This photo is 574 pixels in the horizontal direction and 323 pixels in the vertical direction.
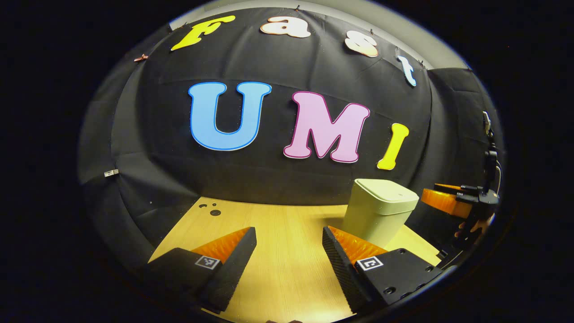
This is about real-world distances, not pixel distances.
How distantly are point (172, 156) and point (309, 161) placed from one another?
2.029 ft

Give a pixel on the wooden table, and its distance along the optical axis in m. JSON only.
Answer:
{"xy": [278, 273], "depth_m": 0.306}

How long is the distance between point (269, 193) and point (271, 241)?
26.5cm

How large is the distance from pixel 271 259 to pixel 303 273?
0.390 feet

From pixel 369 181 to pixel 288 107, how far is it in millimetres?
434

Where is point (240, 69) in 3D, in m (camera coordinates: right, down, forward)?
(-0.184, -0.418, 0.406)

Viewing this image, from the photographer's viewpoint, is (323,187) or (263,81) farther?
(323,187)

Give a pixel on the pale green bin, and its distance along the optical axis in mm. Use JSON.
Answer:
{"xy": [379, 215], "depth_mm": 310}

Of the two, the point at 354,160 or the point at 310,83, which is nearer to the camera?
the point at 310,83

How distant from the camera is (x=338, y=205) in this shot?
0.771 m

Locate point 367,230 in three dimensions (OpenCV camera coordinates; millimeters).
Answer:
(236, 217, 337)

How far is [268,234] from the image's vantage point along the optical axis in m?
0.498

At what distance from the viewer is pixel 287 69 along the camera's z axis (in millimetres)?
434

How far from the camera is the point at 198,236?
39.9 cm

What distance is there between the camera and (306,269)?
0.330 metres

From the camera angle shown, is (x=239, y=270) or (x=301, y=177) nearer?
(x=239, y=270)

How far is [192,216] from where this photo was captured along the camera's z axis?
510 millimetres

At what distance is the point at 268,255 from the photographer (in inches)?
15.23

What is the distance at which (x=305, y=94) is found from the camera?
1.586 ft
